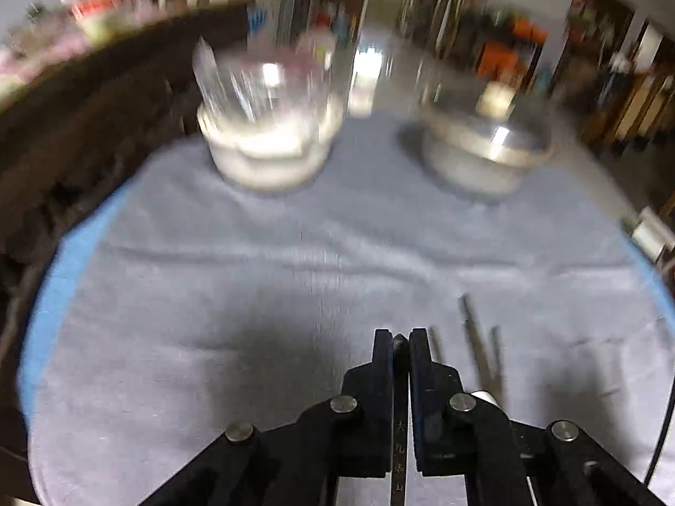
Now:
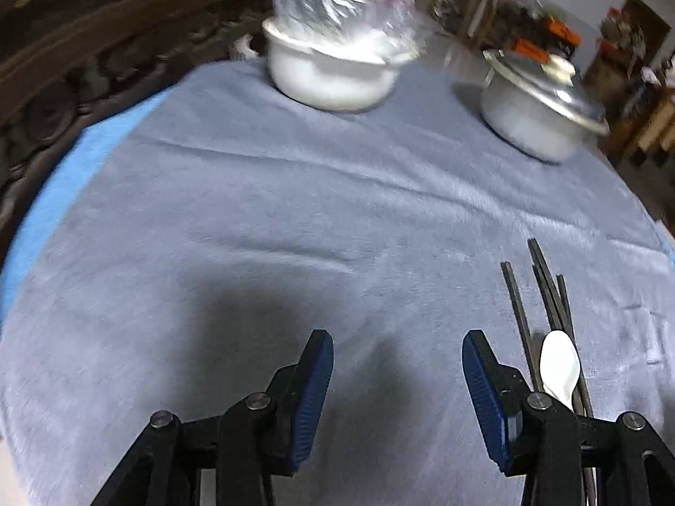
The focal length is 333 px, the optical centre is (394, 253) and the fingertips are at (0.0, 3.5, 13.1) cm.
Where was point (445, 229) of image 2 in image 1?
[373, 305]
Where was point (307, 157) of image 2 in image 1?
[248, 250]
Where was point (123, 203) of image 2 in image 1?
[104, 313]
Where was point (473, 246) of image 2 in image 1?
[401, 317]
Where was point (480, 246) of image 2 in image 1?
[409, 315]
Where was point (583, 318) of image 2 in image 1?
[520, 368]
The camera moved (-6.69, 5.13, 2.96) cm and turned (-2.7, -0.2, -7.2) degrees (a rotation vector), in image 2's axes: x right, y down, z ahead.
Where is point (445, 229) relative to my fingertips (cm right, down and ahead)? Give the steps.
In image 1: (373, 305)
Lens distortion: small
Corrected for the turn = (373, 305) rotated by (2.7, 0.2, 7.2) degrees = (369, 286)
Shift in x = 369 - 445 = -76 px
Pixels from centre = 369 - 394 = -25 px
Depth = (focal length × move right - pixels from centre × move ahead) / shift = (333 × (-6.69) - (-25) × 2.96) / (-76) = (-2227.77 - (-74)) / (-76) = -2153.77 / (-76) = 28.3 cm
Right of the camera = (x - centre x) × depth / focal length = (445 - 394) × 28.3 / 333 = 4.3 cm
Down from the camera = (y - centre y) × depth / focal length = (229 - 253) × 28.3 / 333 = -2.0 cm
From the fingertips = (right, down, depth) - fingertips = (4.3, -2.0, 28.3) - (0.0, 3.5, 13.1) = (4.3, -5.5, 15.2) cm
Would the fingertips close on that exact spot? no
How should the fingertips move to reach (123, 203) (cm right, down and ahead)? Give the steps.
In image 1: (104, 313)
Lens distortion: too large to triangulate
Estimated depth ≈ 19.3 cm
Right of the camera ≈ -21.1 cm
Down from the camera ≈ -3.9 cm
From the fingertips = (right, down, depth) - fingertips = (-21.1, -3.9, 19.3) - (0.0, 3.5, 13.1) = (-21.1, -7.4, 6.2) cm
Would the fingertips close on that exact spot? no
